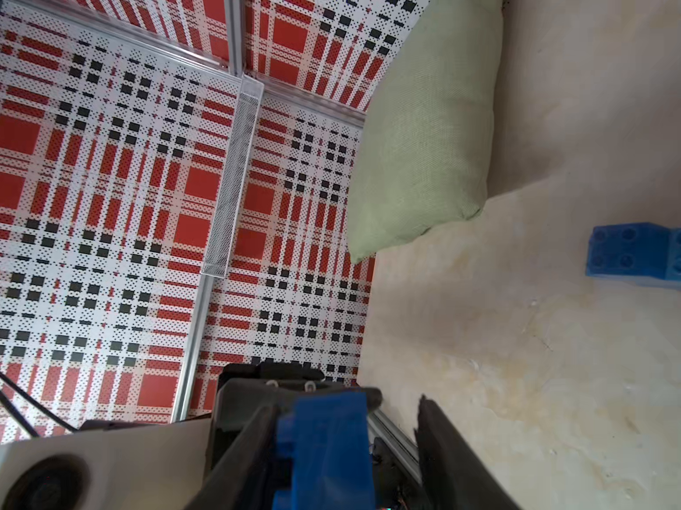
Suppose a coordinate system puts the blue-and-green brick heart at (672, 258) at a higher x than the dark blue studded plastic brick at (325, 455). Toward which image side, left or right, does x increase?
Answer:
right
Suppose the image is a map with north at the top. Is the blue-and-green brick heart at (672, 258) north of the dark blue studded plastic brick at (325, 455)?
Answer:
yes
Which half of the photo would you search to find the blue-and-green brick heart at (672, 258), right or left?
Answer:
right
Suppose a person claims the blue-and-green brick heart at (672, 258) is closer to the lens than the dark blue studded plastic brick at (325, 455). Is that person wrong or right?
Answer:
wrong
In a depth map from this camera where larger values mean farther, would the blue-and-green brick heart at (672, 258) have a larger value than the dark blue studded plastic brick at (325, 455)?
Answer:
yes
